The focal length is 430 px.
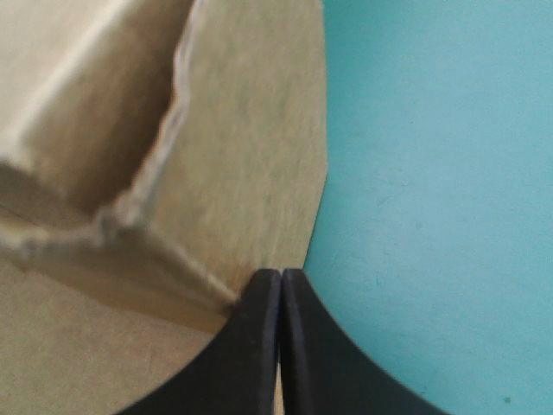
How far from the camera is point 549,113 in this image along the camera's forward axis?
0.24 m

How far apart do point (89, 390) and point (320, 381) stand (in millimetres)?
213

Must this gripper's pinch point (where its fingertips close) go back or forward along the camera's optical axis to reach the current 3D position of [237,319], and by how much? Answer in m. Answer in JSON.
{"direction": "back", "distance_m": 0.032}

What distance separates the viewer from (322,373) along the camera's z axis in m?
0.07

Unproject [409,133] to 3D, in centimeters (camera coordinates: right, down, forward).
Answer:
(7.8, -3.1, 24.9)

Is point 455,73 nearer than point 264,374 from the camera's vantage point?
No

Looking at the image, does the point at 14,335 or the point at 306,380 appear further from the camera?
the point at 14,335

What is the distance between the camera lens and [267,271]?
11.6cm

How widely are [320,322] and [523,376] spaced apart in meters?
0.17

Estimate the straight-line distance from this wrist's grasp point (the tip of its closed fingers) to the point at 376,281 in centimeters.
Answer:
11.6

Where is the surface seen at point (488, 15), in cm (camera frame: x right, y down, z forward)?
(13.0, -10.5, 26.4)

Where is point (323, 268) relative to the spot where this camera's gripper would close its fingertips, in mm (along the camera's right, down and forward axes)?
(25, 12, 110)

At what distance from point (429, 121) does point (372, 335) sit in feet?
0.41

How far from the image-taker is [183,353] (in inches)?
9.11

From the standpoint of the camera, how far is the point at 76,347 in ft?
0.80

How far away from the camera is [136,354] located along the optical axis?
0.773 feet

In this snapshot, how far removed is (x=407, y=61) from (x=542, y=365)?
17.8cm

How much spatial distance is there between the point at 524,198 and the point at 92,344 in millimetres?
248

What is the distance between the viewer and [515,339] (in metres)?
0.21

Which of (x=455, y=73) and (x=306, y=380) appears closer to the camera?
(x=306, y=380)

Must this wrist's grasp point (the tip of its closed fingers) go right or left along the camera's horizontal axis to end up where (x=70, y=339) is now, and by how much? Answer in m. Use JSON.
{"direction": "left", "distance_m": 0.118}

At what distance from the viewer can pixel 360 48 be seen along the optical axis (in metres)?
0.27

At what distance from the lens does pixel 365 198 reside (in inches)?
9.50

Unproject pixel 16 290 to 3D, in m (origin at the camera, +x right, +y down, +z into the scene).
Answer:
(-0.155, 0.062, 0.258)
